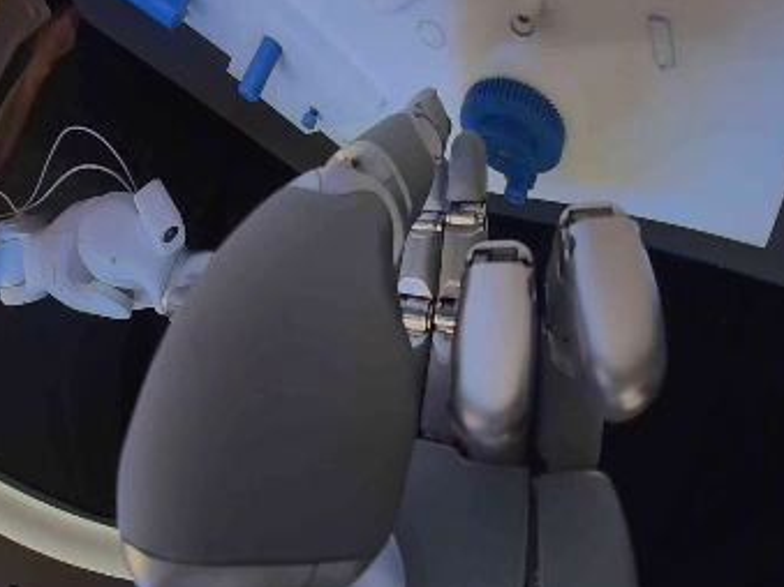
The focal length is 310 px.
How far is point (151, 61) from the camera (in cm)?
47.3
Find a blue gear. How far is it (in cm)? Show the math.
Pixel: (519, 128)
Edges: (486, 80), (542, 173)
Size in the image = sqrt((542 - 486)**2 + (173 - 80)**2) = 109 px
True size ~ 5.4 cm
Distance from the camera = focal length * true size / size in the image = 310 * 5.4 / 109 = 15.4 cm
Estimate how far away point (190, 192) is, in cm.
67.7
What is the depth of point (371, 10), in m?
0.15
